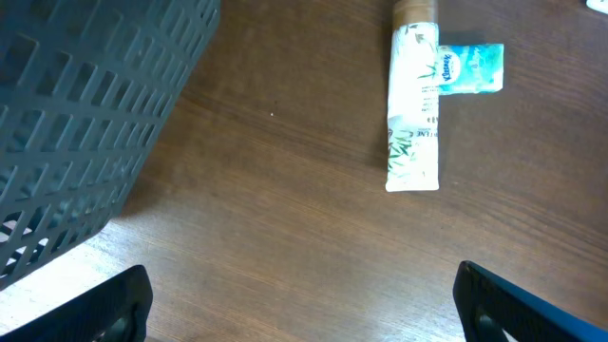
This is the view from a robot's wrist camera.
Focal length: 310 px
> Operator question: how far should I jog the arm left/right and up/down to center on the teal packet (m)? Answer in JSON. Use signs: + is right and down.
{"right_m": 0.183, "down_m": -0.029}
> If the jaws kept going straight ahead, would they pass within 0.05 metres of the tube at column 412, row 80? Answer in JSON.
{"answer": false}
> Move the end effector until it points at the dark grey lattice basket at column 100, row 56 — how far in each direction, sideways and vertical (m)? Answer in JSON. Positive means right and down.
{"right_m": -0.133, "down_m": -0.052}
